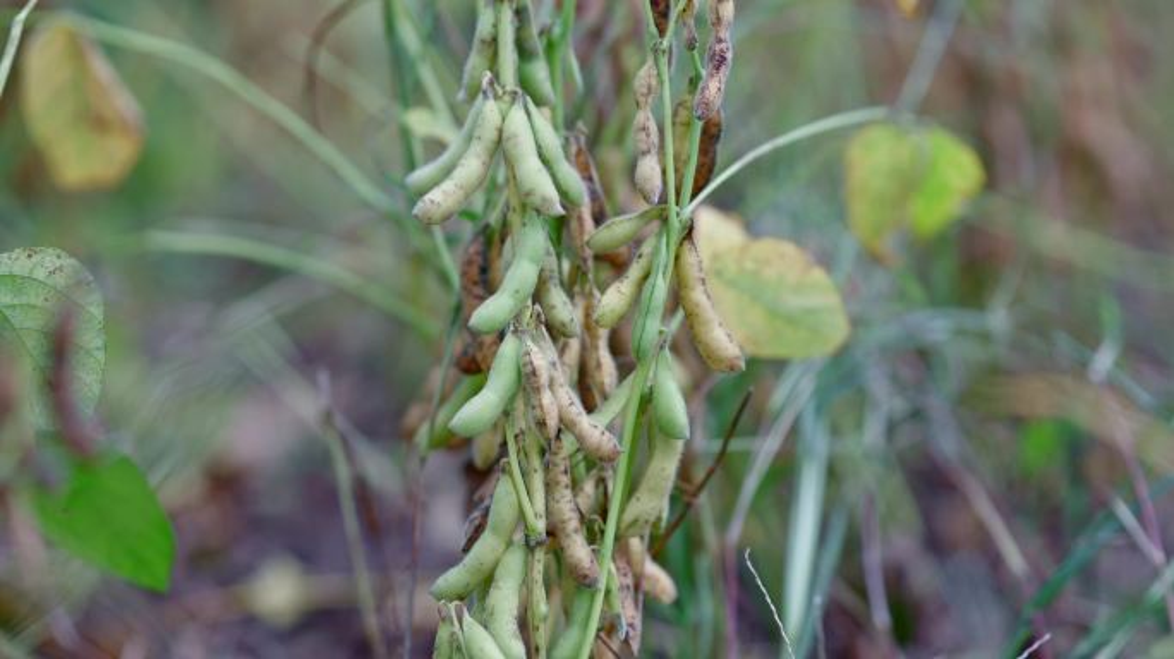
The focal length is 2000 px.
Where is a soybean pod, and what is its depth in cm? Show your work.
Location: (568, 515)
Endpoints: (551, 440), (586, 586)
Size in pixels = √((586 - 551)² + (586 - 440)²) = 150 px
Real size ≈ 4.2 cm
Depth = focal length × real size / size in pixels = 2000 × 4.2 / 150 = 56.0 cm
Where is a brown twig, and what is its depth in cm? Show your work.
Location: (704, 479)
Endpoints: (654, 556), (752, 390)
Size in pixels = √((752 - 654)² + (556 - 390)²) = 193 px
Real size ≈ 6.2 cm
Depth = focal length × real size / size in pixels = 2000 × 6.2 / 193 = 64.2 cm
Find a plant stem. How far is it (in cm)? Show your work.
Location: (792, 139)
Endpoints: (685, 208), (884, 105)
Size in pixels = √((884 - 685)² + (208 - 105)²) = 224 px
Real size ≈ 7.9 cm
Depth = focal length × real size / size in pixels = 2000 × 7.9 / 224 = 70.5 cm
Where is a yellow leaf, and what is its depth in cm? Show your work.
Location: (78, 110)
Endpoints: (43, 26), (108, 186)
Size in pixels = √((108 - 43)² + (186 - 26)²) = 173 px
Real size ≈ 6.8 cm
Depth = focal length × real size / size in pixels = 2000 × 6.8 / 173 = 78.6 cm
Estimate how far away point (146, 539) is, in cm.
64.9
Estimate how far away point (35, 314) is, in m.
0.565
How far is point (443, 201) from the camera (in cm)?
56.1
